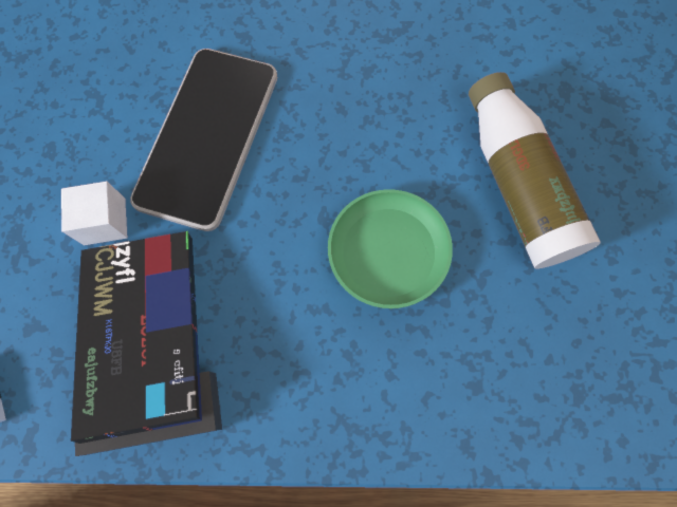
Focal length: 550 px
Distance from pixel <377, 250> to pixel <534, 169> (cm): 11.7 cm
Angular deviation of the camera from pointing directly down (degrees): 17°
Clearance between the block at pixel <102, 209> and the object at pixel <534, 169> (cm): 26.1 cm
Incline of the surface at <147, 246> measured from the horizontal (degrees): 11°
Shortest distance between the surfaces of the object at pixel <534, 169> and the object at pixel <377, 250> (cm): 4.3 cm
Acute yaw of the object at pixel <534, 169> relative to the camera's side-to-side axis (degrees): 72°
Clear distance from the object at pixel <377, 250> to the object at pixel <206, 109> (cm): 8.0 cm
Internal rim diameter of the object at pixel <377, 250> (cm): 8.1 cm
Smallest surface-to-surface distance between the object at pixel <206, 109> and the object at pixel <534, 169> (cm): 14.7 cm
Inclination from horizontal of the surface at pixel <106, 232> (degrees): 90°
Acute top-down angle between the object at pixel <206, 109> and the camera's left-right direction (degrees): 73°
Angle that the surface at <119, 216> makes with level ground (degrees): 90°
